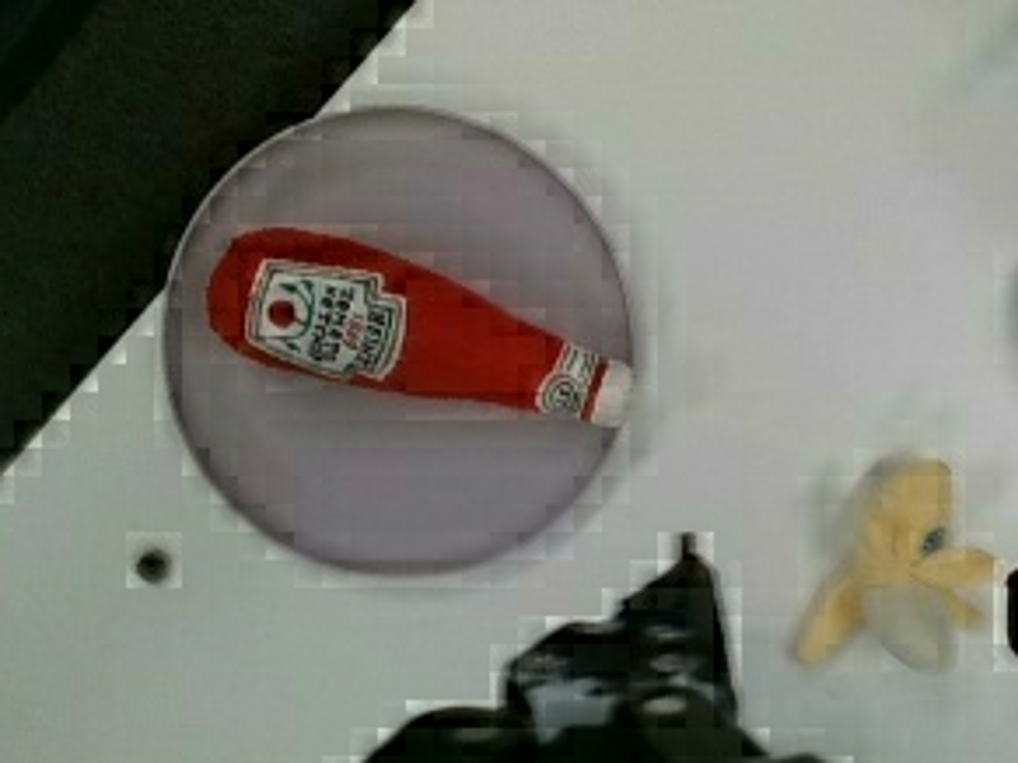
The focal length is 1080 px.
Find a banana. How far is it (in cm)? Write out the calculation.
Location: (893, 561)
Edge pixels: (855, 554), (981, 622)
Size in the image = sqrt((981 - 855)^2 + (622 - 554)^2) = 143 px
True size: about 7.9 cm
Distance = focal length * true size / size in the image = 1080 * 7.9 / 143 = 59.7 cm
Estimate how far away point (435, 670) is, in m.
0.586
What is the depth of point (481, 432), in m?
0.581
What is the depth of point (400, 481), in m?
0.581
